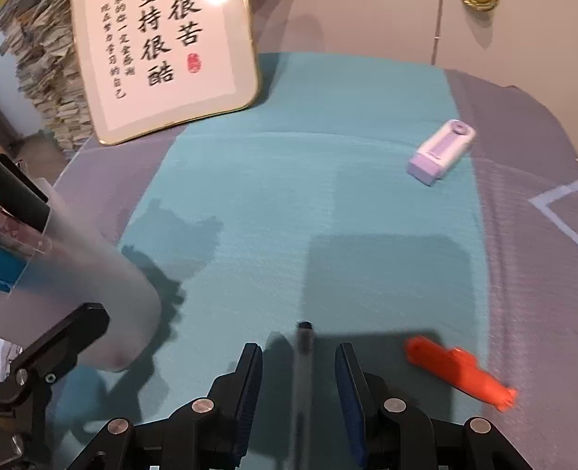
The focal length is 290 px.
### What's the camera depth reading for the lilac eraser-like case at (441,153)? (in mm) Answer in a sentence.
The depth is 176 millimeters.

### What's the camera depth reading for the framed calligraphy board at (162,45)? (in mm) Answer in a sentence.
The depth is 215 millimeters.

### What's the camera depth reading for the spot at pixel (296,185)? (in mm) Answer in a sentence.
The depth is 193 millimeters.

